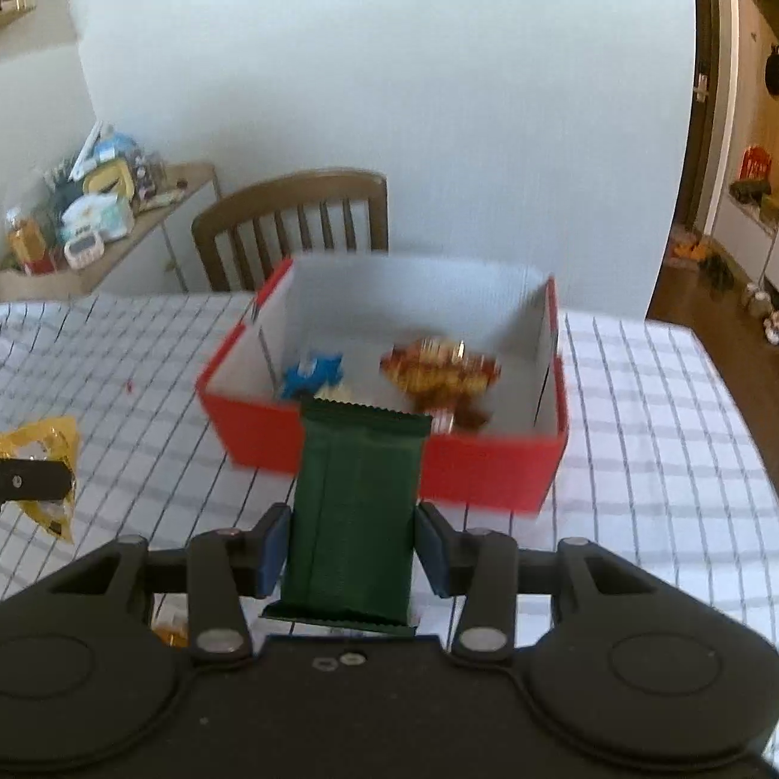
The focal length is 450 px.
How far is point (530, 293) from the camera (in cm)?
41.7
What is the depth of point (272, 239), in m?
1.00
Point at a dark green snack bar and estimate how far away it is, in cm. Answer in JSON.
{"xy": [356, 510], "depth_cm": 13.6}
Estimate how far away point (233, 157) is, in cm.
104.8
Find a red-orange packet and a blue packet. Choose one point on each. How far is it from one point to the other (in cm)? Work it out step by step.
Red-orange packet: at (437, 374), depth ≈ 38.5 cm
Blue packet: at (313, 372), depth ≈ 42.3 cm
Difference in the image plane ≈ 11.2 cm
Depth difference = 42.3 − 38.5 = 3.8 cm
Straight-line distance = √(difference in the image plane² + depth difference²) = √(11.2² + 3.8²) = 11.8 cm
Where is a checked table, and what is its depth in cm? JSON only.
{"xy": [663, 450], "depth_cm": 36.7}
